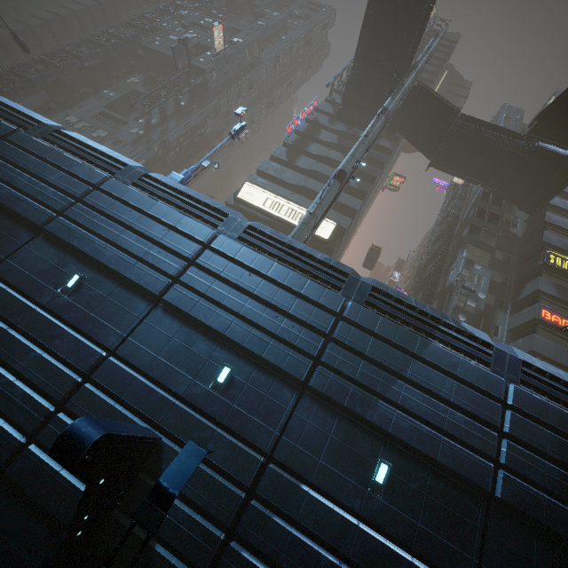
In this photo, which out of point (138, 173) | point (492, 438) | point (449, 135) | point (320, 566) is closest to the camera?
point (320, 566)

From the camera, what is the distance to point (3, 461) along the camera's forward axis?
24.8 ft

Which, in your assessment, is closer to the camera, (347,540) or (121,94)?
(347,540)

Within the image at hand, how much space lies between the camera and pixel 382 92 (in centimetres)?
3102

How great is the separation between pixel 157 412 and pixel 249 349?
3.25m

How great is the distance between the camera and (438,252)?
93.8 feet

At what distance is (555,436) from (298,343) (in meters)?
8.50

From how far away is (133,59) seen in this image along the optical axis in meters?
45.4

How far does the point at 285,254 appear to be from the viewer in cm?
1243

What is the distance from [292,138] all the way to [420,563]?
121 feet

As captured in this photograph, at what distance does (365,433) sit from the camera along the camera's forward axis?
873 centimetres

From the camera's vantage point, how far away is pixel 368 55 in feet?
95.5

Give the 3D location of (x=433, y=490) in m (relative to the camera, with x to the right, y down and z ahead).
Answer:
(4.28, 5.91, 8.13)

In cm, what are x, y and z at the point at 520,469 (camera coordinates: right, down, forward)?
(697, 548, 837)

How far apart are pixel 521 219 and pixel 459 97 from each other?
32600 mm

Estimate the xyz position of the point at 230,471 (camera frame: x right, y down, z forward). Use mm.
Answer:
(-1476, 5158, 7805)

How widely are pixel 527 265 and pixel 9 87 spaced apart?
212ft

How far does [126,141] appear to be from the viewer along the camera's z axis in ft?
118

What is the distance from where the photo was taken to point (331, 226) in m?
27.0

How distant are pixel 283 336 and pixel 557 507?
9089 millimetres

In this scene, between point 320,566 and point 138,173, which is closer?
point 320,566

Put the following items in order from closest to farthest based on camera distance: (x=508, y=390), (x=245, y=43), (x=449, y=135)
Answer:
(x=508, y=390), (x=449, y=135), (x=245, y=43)

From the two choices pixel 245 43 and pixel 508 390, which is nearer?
pixel 508 390
